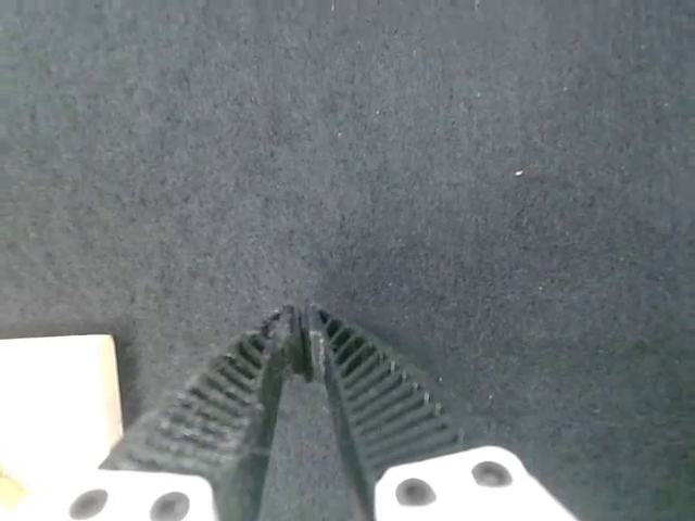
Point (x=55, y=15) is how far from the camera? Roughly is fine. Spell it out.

Fourteen centimetres.

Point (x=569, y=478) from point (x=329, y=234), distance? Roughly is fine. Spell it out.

Ten centimetres.

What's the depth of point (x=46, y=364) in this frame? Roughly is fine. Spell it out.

Fourteen centimetres.

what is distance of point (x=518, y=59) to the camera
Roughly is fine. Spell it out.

Fourteen centimetres.

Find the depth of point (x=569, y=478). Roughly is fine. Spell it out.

Fourteen centimetres.

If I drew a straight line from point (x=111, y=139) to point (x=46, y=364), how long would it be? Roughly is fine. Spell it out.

Seven centimetres.

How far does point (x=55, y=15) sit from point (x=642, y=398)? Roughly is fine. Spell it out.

Nineteen centimetres.

